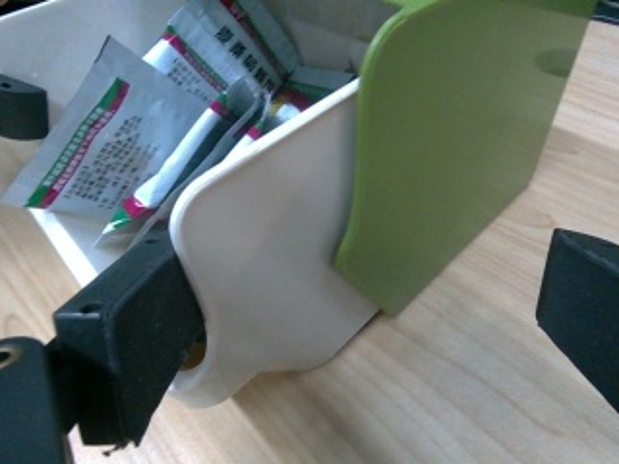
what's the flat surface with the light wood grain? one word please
table
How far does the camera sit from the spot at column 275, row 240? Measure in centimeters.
From the look of it, the spot at column 275, row 240 is 9.3 cm from the camera.
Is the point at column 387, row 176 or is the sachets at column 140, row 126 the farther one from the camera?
Depth comparison of the point at column 387, row 176 and the sachets at column 140, row 126: the farther is the sachets at column 140, row 126.
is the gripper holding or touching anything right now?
its left finger looks to be up against the white container, but the jaws are open and not gripping it.
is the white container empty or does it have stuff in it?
it has stuff in it, a bunch of small packets.
